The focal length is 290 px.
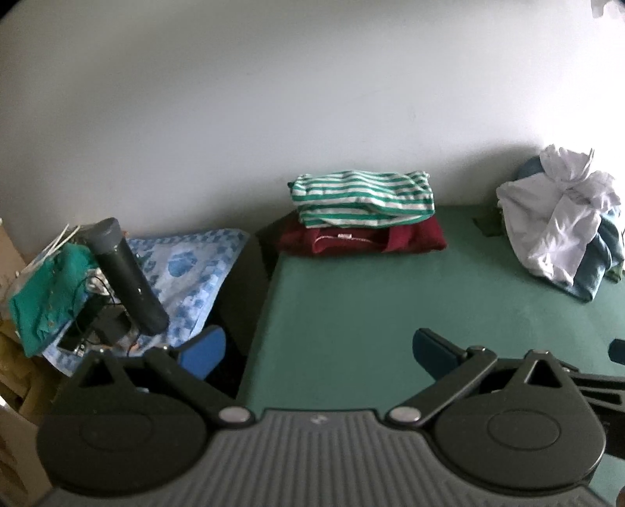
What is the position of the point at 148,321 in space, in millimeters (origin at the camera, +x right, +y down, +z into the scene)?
(-285, 97, 412)

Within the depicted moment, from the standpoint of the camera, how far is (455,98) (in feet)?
1.666

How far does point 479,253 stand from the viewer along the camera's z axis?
509 millimetres

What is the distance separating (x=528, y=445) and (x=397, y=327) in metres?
0.362

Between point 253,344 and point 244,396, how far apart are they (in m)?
0.091

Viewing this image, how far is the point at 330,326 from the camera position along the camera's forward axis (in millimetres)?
408

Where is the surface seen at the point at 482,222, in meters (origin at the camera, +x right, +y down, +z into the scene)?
(0.360, -0.091, 0.582)

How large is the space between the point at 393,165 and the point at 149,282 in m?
0.587

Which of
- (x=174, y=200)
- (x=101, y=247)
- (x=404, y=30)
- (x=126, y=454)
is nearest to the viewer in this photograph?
(x=126, y=454)

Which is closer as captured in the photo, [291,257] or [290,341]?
[290,341]

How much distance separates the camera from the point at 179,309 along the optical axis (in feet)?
1.529

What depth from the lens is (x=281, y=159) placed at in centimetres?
61.9

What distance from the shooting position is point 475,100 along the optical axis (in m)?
0.502

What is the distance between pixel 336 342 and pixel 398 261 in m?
0.201

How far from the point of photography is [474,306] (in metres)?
0.408

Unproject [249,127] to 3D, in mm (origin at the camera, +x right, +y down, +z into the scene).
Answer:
(-158, -295, 575)

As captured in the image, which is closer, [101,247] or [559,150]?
[101,247]

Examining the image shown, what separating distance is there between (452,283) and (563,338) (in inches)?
8.58

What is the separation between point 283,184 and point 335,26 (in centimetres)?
37.8

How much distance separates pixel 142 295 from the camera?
0.393m

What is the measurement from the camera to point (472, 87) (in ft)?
1.593

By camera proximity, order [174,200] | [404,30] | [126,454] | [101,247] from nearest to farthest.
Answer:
1. [126,454]
2. [101,247]
3. [404,30]
4. [174,200]
